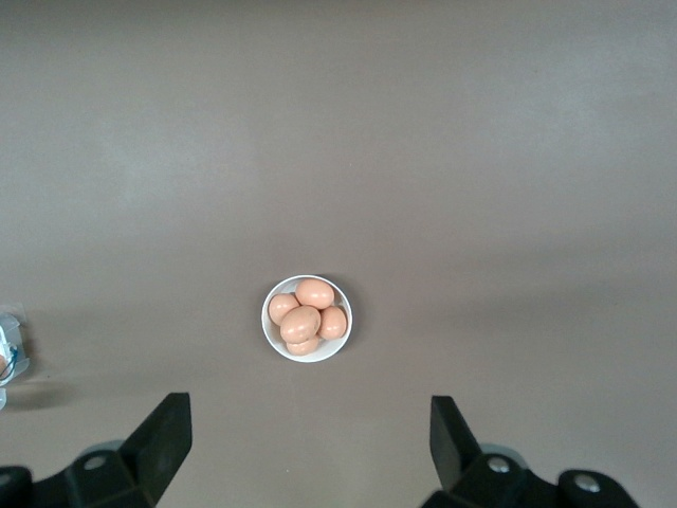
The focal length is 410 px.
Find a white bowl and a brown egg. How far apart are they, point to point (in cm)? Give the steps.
White bowl: pixel (328, 348), depth: about 54.9 cm
Brown egg: pixel (299, 325), depth: about 51.1 cm
Gap across the image: about 5.1 cm
Depth gap = 54.9 - 51.1 = 3.8 cm
Total distance = sqrt(gap across the image^2 + depth gap^2) = sqrt(5.1^2 + 3.8^2) = 6.4 cm
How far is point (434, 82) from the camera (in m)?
0.533
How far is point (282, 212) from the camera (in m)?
0.565
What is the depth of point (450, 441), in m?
0.119
